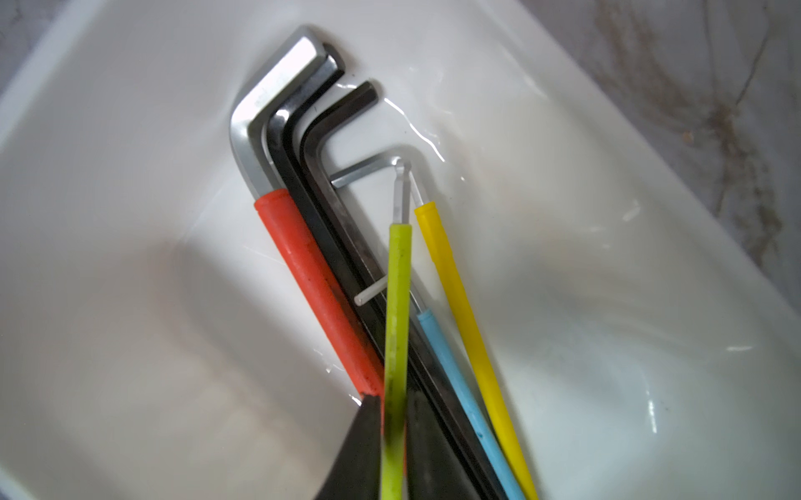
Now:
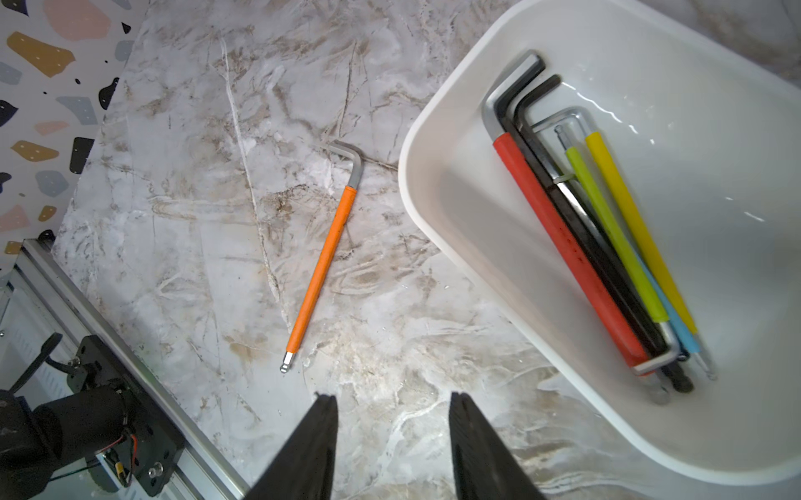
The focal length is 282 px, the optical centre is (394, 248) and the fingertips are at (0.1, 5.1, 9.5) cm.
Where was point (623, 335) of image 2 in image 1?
out of view
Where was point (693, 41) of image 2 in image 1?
[566, 78]
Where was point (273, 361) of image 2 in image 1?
out of view
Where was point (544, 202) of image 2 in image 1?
[345, 327]
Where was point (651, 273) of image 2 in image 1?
[490, 427]
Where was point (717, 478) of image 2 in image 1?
out of view
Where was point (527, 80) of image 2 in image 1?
[316, 87]
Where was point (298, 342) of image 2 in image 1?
out of view
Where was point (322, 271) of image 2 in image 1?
out of view
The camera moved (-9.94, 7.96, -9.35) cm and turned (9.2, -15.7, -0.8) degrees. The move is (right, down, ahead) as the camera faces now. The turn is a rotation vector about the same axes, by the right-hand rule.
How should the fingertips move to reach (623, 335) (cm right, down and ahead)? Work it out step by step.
In image 1: out of view, so can't triangulate
Estimated depth: about 18.6 cm
Right of the camera: about 15.2 cm
Down from the camera: about 5.4 cm
Offset = (right, down, depth) - fingertips = (15.2, 5.4, 18.6) - (0.1, 5.1, 9.5) = (15.1, 0.3, 9.1) cm
Between the fingers? no
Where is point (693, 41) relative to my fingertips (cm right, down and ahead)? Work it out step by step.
In image 1: (566, 78)
Lens distortion: small, but non-square pixels can throw off triangulation
Estimated depth: about 15.0 cm
Right of the camera: about 16.0 cm
Down from the camera: about -10.3 cm
Offset = (right, down, depth) - fingertips = (16.0, -10.3, 15.0) - (0.1, 5.1, 9.5) = (15.9, -15.4, 5.5) cm
Between the fingers? no
